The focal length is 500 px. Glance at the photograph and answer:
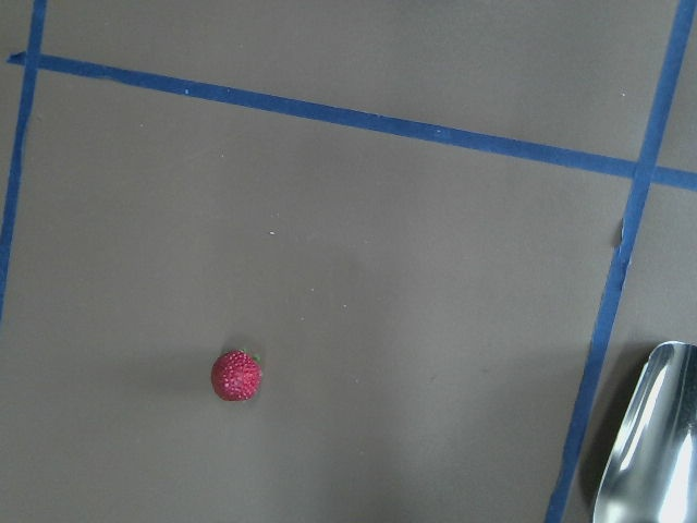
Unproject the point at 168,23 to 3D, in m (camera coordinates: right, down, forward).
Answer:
(-0.117, -0.152, 0.324)

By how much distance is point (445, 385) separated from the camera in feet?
1.05

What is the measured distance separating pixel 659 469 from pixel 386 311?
183 millimetres

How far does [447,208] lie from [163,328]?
20.4cm

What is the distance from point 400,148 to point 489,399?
0.546ft

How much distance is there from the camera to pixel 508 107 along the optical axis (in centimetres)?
30.1

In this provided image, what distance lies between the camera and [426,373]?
32.0 cm

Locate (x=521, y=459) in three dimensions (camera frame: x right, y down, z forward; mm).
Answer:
(108, 125, 317)

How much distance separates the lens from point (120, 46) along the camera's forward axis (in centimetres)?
32.9

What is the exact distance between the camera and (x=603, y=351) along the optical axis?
30.5 centimetres

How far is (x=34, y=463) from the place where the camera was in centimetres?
36.1

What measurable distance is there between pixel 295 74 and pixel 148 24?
10.3cm

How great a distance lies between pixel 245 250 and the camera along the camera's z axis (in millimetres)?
329

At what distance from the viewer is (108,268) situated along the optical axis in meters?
0.34

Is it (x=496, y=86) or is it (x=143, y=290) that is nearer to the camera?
(x=496, y=86)

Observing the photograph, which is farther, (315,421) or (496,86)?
(315,421)

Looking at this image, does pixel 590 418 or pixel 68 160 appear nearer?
pixel 590 418

